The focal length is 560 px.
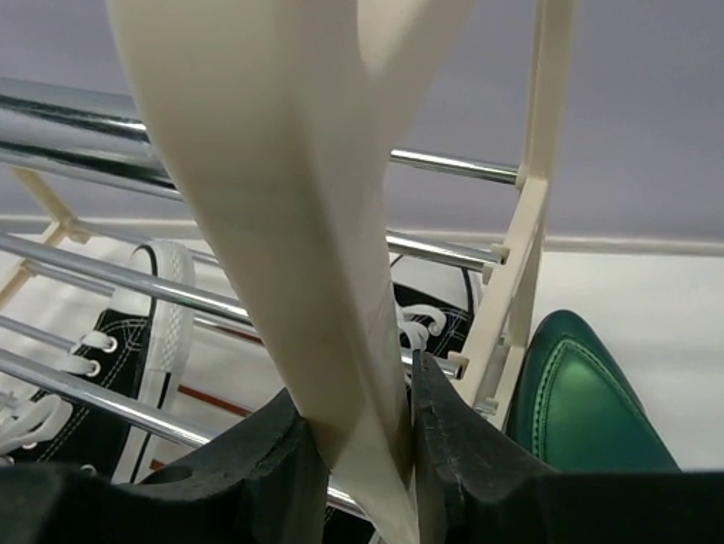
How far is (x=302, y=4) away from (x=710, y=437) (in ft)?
1.300

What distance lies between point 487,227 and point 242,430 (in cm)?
44.2

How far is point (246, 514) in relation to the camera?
0.062 m

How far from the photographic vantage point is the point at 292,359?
8.8 centimetres

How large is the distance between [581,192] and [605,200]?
20 millimetres

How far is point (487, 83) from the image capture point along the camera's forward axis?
1.297 ft

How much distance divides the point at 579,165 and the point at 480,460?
40.2 centimetres

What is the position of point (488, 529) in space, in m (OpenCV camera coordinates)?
(0.011, 0.022, 0.046)

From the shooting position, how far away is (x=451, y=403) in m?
0.105

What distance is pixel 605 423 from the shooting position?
0.311 meters

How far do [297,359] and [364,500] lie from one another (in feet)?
0.204

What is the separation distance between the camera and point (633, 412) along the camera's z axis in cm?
31.1

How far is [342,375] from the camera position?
0.295ft

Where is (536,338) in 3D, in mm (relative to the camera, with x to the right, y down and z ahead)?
(116, 44, 366)

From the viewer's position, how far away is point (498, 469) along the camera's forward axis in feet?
0.241

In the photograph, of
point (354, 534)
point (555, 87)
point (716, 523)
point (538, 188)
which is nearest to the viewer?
point (716, 523)

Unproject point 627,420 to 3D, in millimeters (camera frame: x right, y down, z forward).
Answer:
(152, 85, 308)

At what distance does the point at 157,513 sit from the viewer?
0.044 meters

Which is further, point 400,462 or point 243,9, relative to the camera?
point 400,462

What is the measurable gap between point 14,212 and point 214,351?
354 millimetres

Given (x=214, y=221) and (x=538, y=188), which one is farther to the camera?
(x=538, y=188)

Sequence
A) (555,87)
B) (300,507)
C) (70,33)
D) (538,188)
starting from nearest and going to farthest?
(300,507), (555,87), (538,188), (70,33)

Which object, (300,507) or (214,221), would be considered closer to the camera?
(214,221)
